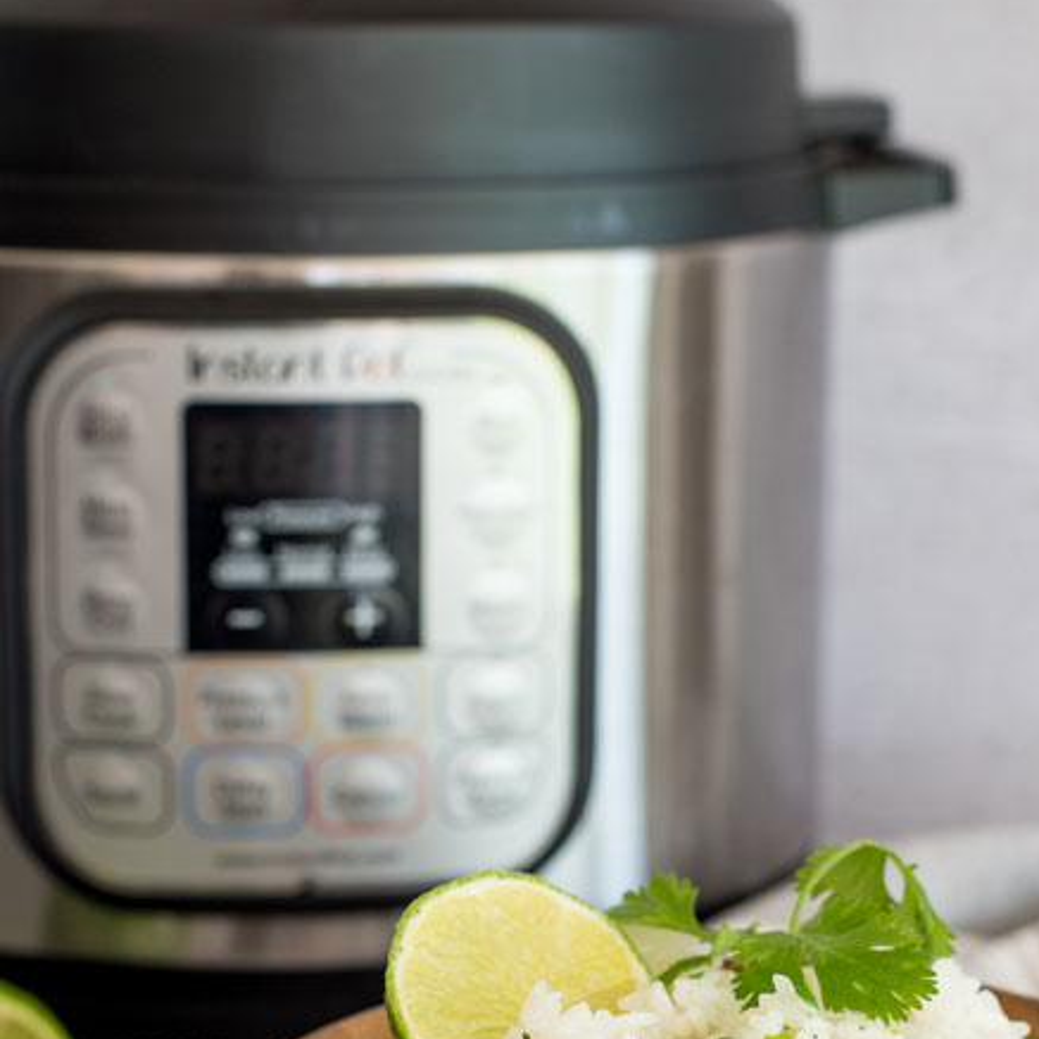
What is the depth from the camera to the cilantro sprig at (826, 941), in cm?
101.1
